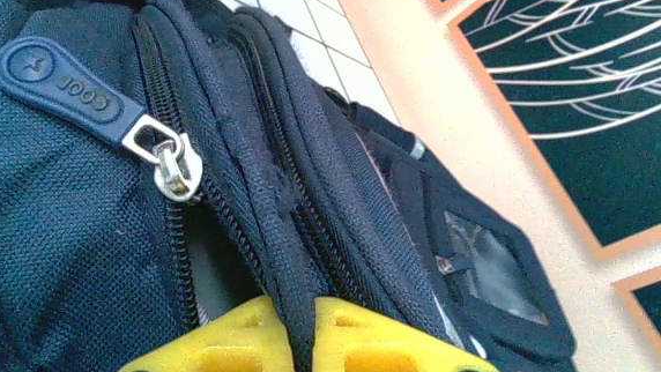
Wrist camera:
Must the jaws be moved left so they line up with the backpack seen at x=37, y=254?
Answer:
yes
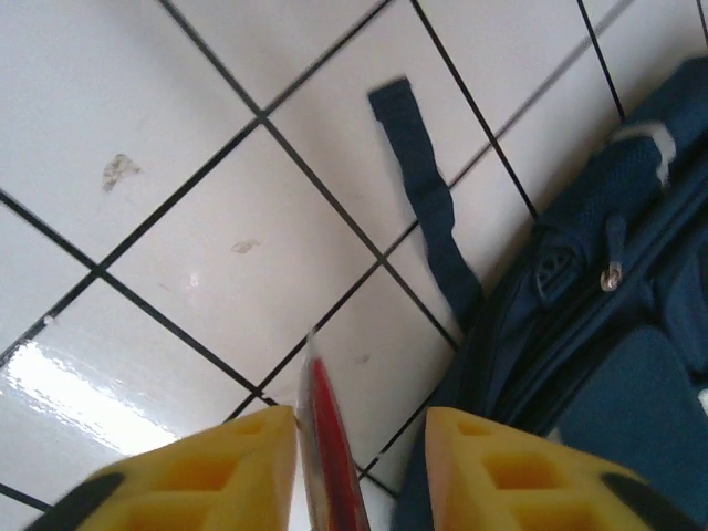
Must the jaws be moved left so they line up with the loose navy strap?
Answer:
no
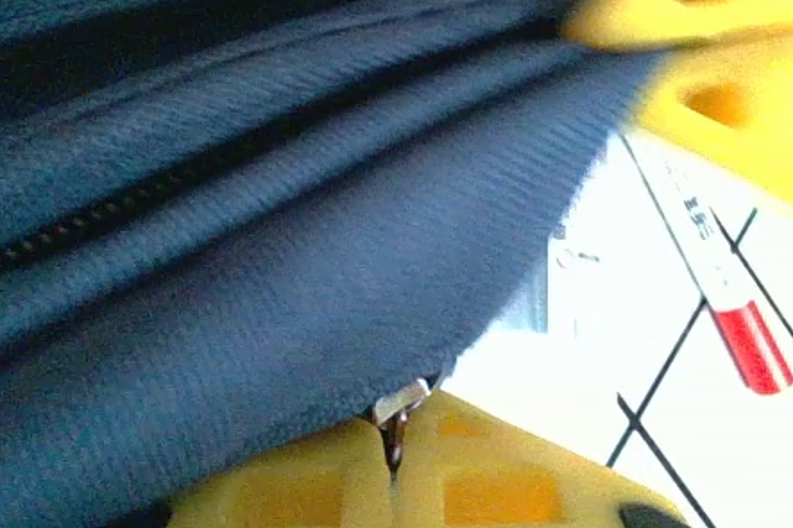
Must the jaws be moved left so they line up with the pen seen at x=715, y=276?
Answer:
no
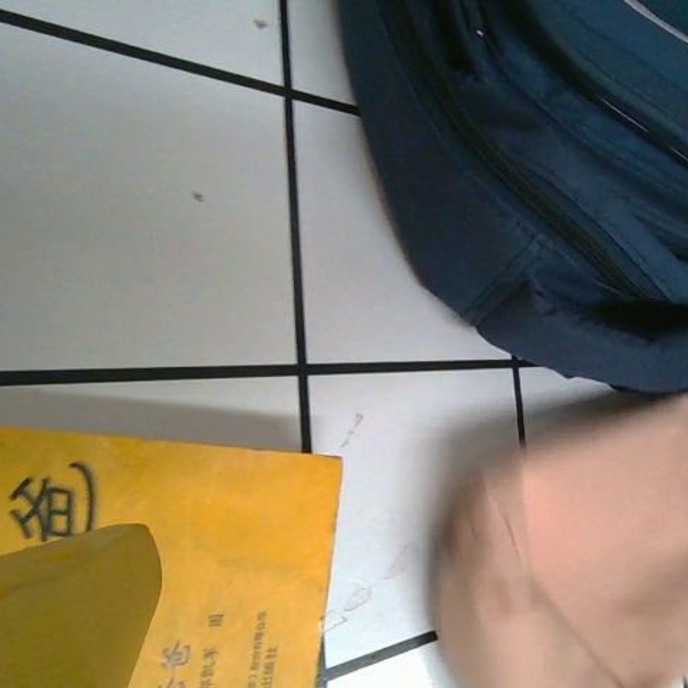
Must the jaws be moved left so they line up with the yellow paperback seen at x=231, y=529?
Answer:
yes
